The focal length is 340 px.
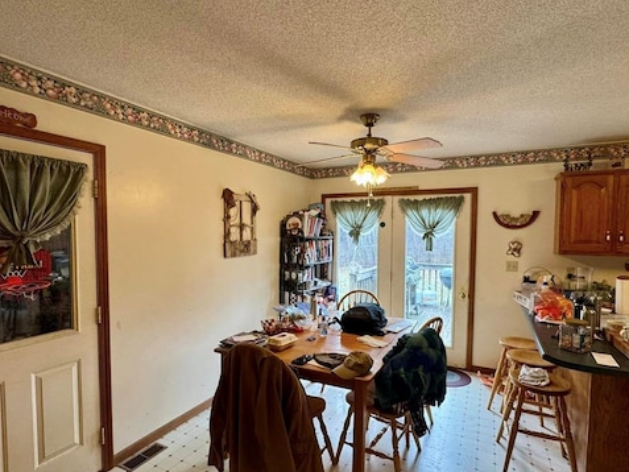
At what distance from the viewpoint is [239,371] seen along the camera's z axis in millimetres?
1916

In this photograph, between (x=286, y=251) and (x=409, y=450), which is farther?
(x=286, y=251)

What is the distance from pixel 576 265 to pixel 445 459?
238cm

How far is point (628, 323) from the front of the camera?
86.2 inches

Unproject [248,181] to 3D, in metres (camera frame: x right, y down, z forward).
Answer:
(-0.67, -0.55, 3.58)

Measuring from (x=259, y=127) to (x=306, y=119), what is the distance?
463 millimetres

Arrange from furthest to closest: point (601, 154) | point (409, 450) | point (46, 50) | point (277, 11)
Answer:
point (601, 154) > point (409, 450) > point (46, 50) > point (277, 11)

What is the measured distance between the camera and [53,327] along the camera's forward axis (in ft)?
6.85

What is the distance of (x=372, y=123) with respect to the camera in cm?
256

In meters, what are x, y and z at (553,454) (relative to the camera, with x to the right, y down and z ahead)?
(1.72, 1.58, 2.33)

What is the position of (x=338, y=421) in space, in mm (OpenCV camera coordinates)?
(208, 1575, 2833)

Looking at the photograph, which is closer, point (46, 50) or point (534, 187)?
point (46, 50)

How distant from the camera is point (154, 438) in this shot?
2619 millimetres

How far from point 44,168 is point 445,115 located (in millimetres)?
2593

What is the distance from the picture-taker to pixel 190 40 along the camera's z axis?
165 centimetres

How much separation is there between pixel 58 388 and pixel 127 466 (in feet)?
2.48

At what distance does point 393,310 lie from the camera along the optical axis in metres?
4.22

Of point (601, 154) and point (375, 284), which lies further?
point (375, 284)

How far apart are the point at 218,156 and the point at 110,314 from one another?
63.3 inches

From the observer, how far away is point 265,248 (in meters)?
3.88

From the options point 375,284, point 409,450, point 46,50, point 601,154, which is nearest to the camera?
point 46,50

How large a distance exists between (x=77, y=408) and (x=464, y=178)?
3997mm

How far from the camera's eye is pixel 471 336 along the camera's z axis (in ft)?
12.4
